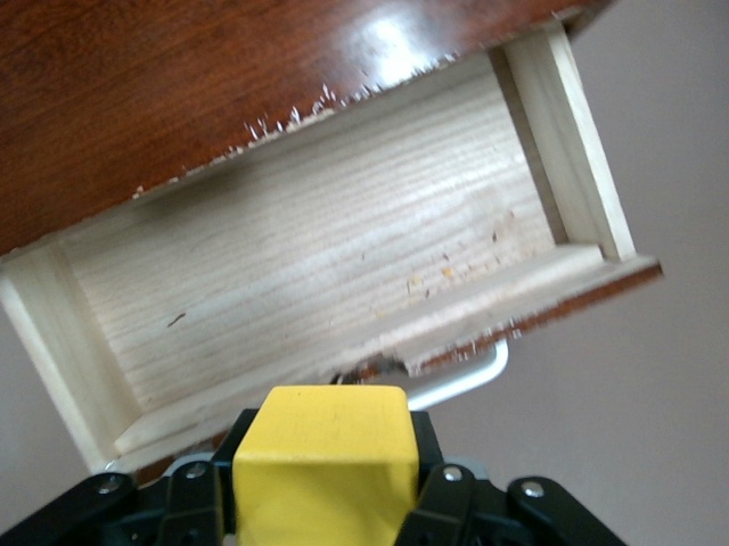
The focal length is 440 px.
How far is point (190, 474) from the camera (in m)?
0.114
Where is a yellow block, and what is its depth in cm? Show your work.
Location: (325, 463)
Endpoints: (234, 465), (417, 465)
Size in the image = 417 - 234 = 183 px
Actual size ~ 5.1 cm
Depth = focal length * actual size / size in the image = 440 * 5.1 / 183 = 12.3 cm
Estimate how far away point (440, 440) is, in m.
0.420
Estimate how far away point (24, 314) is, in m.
0.229
